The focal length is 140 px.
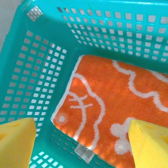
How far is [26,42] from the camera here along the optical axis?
0.182m

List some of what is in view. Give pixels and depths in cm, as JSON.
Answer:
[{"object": "teal basket", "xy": [22, 87], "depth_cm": 19.8}, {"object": "small white label", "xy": [84, 152], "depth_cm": 20.6}, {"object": "orange towel", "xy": [127, 98], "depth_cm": 18.5}]

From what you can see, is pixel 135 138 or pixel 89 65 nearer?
pixel 135 138

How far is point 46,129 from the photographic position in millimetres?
251

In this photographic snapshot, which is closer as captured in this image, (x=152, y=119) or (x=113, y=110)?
(x=152, y=119)

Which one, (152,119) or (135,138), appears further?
(152,119)

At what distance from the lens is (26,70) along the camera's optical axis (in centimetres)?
19.5

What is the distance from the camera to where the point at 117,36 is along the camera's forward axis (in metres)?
0.167

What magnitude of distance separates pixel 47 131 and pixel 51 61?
130mm

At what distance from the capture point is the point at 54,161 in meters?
0.225

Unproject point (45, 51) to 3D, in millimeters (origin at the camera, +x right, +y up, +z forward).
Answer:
(-59, 50, 211)

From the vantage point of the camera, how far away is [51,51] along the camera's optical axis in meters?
0.220

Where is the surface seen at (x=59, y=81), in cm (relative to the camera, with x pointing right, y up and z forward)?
(-4.4, 0.4, 24.6)

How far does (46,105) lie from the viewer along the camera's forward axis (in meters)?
0.242

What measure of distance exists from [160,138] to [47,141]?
0.226m

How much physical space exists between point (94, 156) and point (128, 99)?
10.7 cm

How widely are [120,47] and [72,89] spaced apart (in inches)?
3.74

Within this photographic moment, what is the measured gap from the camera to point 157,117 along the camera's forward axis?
166 mm
